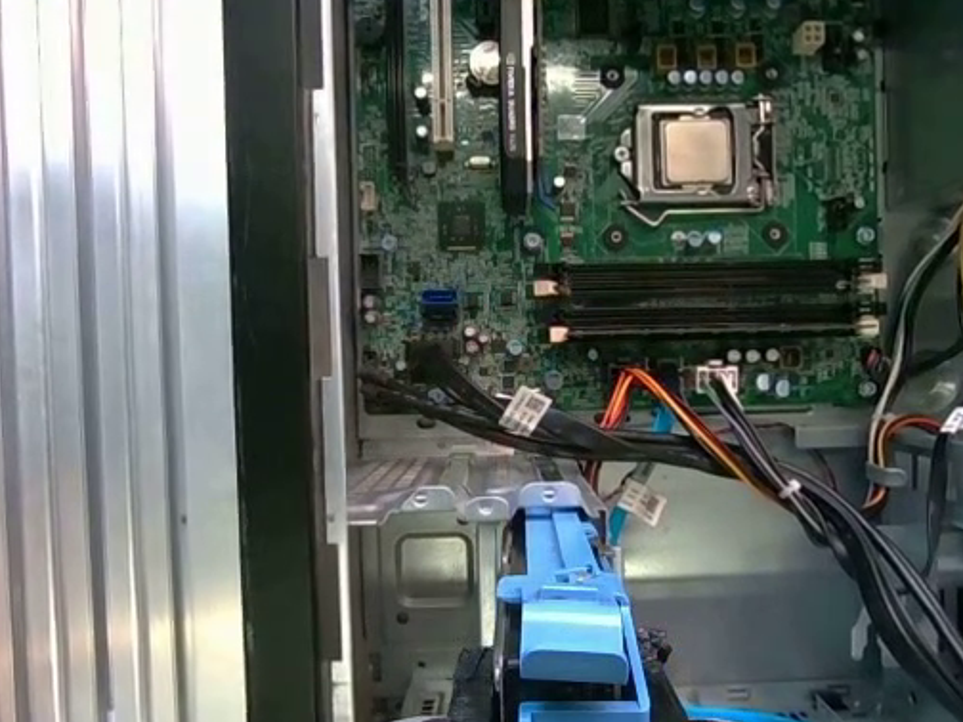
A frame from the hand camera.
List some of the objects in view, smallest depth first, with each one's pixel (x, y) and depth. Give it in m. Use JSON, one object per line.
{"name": "blue plastic part", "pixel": [572, 608], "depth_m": 0.127}
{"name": "metal drive bracket", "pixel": [472, 488], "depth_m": 0.243}
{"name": "blue plastic part", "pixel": [438, 306], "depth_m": 0.347}
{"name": "silver CPU processor", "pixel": [717, 155], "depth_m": 0.350}
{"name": "black cable bundle", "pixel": [904, 316], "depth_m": 0.356}

